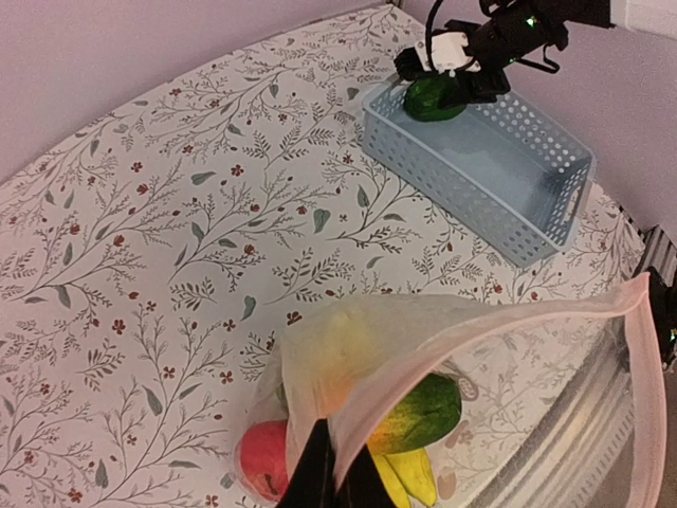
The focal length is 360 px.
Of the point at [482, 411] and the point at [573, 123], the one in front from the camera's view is the point at [482, 411].
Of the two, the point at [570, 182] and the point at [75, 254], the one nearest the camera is the point at [75, 254].
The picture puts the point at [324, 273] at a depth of 39.5 centimetres.
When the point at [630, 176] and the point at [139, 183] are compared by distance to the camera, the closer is the point at [139, 183].
